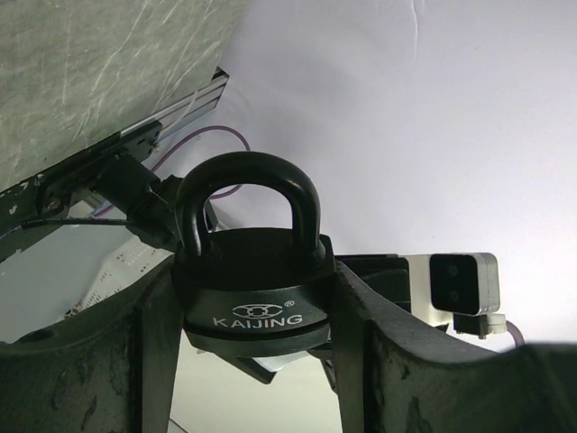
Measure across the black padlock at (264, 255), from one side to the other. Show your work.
True size ≈ 5.1 cm
Edge pixels: (178, 250), (334, 259)
Size in pixels = sqrt((334 - 178)^2 + (259 - 250)^2) = 156 px
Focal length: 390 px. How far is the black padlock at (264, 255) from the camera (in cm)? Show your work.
Depth = focal length * true size / size in pixels = 390 * 5.1 / 156 = 12.7 cm
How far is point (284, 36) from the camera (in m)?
0.60
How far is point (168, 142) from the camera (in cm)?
63.8
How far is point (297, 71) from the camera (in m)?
0.62
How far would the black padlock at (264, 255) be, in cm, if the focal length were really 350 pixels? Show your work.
Depth = focal length * true size / size in pixels = 350 * 5.1 / 156 = 11.4 cm
